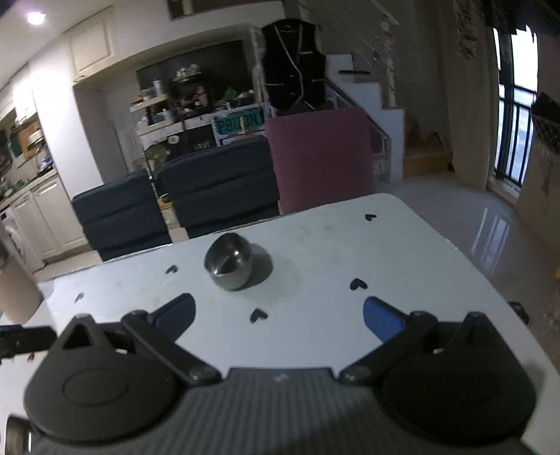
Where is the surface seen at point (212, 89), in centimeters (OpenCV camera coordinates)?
(-57.2, -126.4, 187.5)

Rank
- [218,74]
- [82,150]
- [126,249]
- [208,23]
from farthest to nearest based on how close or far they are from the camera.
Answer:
1. [218,74]
2. [82,150]
3. [208,23]
4. [126,249]

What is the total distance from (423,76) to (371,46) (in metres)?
0.940

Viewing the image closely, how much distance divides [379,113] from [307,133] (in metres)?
0.752

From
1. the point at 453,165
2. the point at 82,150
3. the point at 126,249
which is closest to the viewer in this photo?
the point at 126,249

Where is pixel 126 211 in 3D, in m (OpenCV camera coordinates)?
(-0.580, -0.106, 0.850)

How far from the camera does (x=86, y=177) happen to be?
1.697m

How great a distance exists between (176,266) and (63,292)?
1.123 feet

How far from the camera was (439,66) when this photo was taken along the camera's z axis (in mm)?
1907

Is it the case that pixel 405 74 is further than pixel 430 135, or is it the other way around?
pixel 430 135

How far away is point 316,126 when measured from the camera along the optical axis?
168.8 cm

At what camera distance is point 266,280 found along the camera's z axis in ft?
1.390

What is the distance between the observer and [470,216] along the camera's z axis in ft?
5.514

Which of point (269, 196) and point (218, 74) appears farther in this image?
point (218, 74)

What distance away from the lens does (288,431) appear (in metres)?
0.041

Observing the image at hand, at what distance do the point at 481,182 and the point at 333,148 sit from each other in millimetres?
1569

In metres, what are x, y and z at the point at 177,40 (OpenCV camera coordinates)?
(-0.732, -1.415, 1.327)

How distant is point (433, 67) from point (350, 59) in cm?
123.5

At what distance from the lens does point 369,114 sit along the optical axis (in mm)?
1889

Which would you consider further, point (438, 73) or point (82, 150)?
point (438, 73)

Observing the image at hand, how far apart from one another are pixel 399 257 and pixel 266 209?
636 mm

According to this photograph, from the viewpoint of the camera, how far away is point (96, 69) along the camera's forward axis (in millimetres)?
1240

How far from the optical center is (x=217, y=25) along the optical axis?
1308mm
